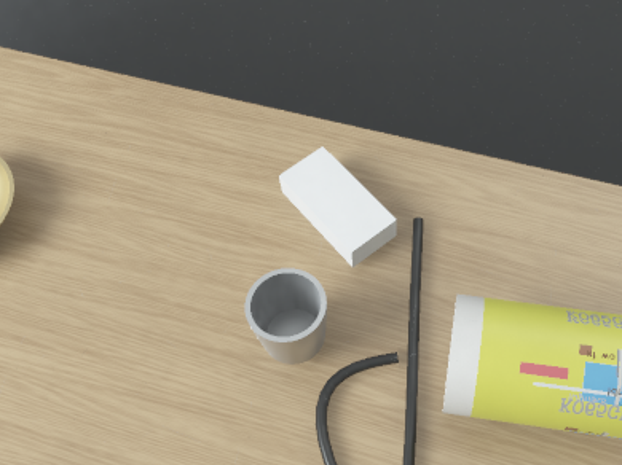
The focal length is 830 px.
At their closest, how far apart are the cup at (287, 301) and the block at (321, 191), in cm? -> 3.7
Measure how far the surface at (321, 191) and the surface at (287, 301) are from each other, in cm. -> 7.7
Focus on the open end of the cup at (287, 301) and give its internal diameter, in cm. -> 4.0
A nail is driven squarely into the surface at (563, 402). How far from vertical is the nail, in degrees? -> 54
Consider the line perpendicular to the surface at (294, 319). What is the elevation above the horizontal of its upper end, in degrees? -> 90
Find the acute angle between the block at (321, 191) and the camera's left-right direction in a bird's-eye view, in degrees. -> 53
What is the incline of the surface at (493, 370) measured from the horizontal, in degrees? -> 33
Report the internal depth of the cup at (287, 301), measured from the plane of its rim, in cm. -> 4.1
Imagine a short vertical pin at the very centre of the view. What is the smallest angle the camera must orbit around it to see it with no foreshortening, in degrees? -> 59
